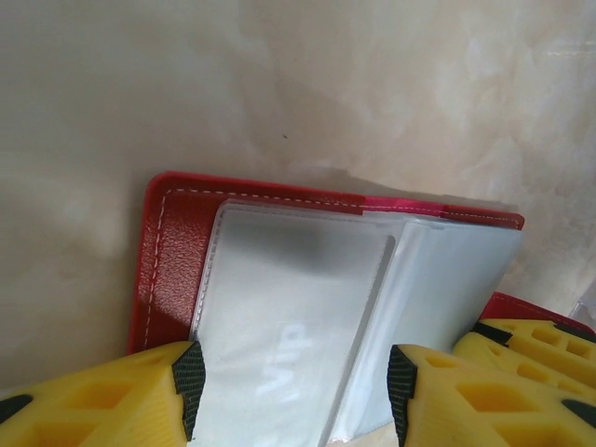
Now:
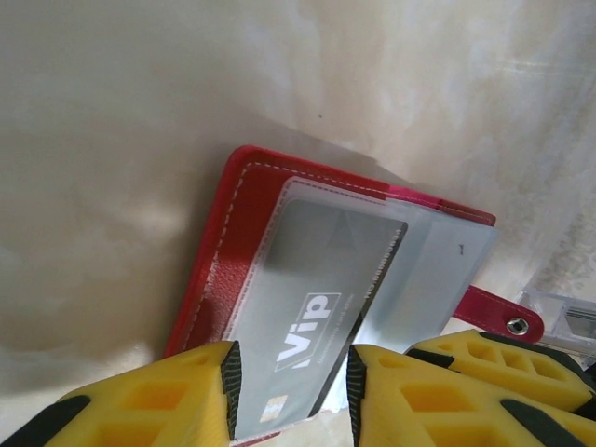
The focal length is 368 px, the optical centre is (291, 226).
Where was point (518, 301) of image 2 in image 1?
[572, 312]
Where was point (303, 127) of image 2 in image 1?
[265, 150]
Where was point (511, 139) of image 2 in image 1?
[538, 137]
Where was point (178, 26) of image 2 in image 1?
[102, 64]
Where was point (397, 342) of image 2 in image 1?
hidden
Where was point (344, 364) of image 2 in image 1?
[347, 391]
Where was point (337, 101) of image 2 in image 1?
[303, 118]
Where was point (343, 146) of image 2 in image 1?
[318, 165]
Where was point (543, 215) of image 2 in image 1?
[595, 217]
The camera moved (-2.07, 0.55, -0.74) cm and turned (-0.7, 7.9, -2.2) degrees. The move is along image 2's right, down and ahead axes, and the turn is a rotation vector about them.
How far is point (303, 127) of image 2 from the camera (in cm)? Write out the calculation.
Match in image 1: (265, 150)
Lens distortion: small
Corrected for the turn = (265, 150) rotated by (0.7, -7.9, 2.2) degrees = (216, 142)
Disparity in x = 216 - 303 = -87 px
Pixels from centre = 216 - 291 = -75 px
Depth = (focal length × move right - pixels from centre × move ahead) / disparity = (368 × (-2.07) - (-75) × (-0.74)) / (-87) = (-761.76 - 55.5) / (-87) = -817.26 / (-87) = 9.4 cm
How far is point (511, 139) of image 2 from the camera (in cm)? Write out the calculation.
Match in image 1: (538, 137)
Lens distortion: small
Corrected for the turn = (538, 137) rotated by (0.7, -7.9, 2.2) degrees = (474, 147)
Disparity in x = 474 - 511 = -37 px
Pixels from centre = 474 - 291 = 183 px
Depth = (focal length × move right - pixels from centre × move ahead) / disparity = (368 × (-2.07) - 183 × (-0.74)) / (-37) = (-761.76 - (-135.42)) / (-37) = -626.34 / (-37) = 16.9 cm
